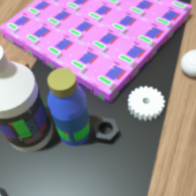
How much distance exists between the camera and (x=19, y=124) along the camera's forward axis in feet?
0.95

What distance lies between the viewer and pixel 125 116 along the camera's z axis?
1.247 ft

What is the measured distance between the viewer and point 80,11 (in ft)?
1.59

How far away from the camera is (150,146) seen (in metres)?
0.35

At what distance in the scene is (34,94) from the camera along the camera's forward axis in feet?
0.93

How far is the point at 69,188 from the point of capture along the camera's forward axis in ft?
1.05

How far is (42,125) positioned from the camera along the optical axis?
1.069 feet
